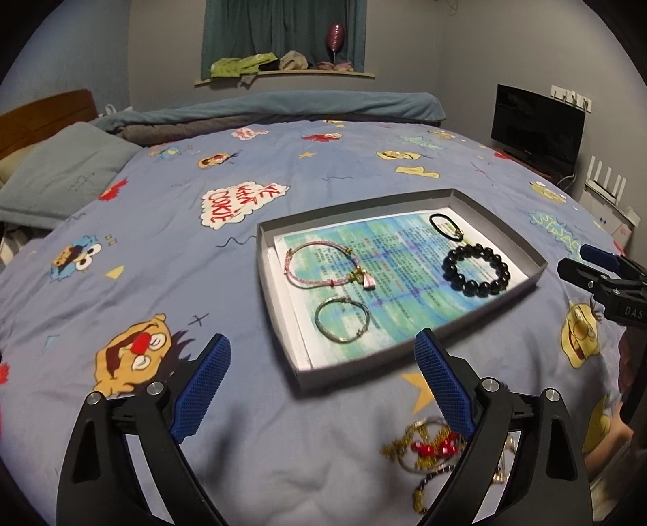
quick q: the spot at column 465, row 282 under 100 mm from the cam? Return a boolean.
False
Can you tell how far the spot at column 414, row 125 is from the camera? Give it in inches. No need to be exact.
Roughly 41 in.
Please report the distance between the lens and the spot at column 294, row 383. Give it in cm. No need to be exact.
Roughly 17 cm.
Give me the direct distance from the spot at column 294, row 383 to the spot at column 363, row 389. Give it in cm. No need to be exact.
Roughly 5 cm.
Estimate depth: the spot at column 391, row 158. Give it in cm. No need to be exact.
Roughly 57 cm.
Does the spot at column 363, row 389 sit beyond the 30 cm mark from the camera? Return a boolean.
False
